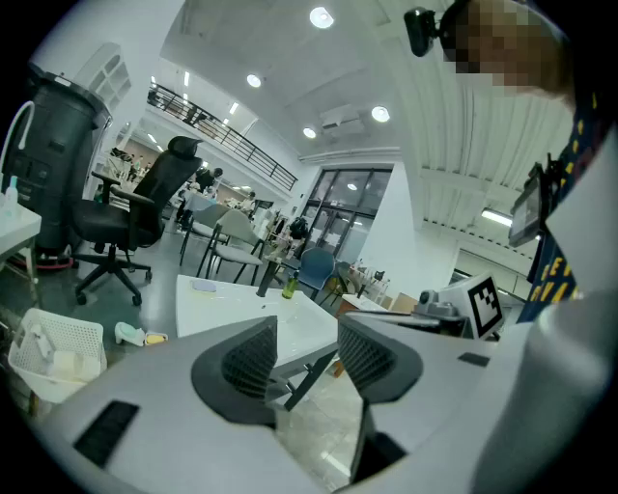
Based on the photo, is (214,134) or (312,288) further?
(214,134)

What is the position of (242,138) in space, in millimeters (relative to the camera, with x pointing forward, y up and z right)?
(4588, 4176, -2496)

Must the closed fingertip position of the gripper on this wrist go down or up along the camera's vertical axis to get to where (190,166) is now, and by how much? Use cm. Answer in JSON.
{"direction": "up", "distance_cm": 58.7}

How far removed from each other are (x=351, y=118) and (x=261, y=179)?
4.01 m

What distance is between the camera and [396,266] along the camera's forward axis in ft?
10.74

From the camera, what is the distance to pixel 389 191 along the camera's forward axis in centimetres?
383.5

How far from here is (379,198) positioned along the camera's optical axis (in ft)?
14.23

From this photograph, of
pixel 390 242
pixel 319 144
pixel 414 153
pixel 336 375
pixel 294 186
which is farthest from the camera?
pixel 294 186

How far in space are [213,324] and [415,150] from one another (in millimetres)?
2307

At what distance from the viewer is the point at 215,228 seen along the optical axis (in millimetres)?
1113

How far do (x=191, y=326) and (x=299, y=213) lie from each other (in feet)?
19.61

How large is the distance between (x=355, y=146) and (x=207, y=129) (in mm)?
5310

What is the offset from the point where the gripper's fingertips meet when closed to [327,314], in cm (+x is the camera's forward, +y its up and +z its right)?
(66.2, -32.6, 10.4)

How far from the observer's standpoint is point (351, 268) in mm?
3524

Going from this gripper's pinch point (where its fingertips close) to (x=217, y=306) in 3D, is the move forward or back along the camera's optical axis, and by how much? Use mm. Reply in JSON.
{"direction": "forward", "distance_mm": 304}

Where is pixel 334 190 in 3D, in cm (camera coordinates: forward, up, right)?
(549.3, 221.9, 105.4)

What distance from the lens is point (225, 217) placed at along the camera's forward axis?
1.28 metres

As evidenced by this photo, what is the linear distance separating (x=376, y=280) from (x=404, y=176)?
3.23 m

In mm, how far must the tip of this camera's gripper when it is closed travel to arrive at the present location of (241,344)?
61

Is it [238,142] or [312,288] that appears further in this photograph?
[238,142]

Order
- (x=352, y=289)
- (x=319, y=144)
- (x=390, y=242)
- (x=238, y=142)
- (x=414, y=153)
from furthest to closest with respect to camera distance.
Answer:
(x=319, y=144), (x=238, y=142), (x=390, y=242), (x=352, y=289), (x=414, y=153)

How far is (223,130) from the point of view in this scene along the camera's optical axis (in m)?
3.92

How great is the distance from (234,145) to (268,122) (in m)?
1.82

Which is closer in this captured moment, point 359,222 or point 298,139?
point 359,222

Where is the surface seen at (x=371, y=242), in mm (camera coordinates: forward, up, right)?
(3806, 110, 1735)

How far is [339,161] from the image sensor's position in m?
5.29

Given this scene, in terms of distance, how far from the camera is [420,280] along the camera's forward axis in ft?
9.43
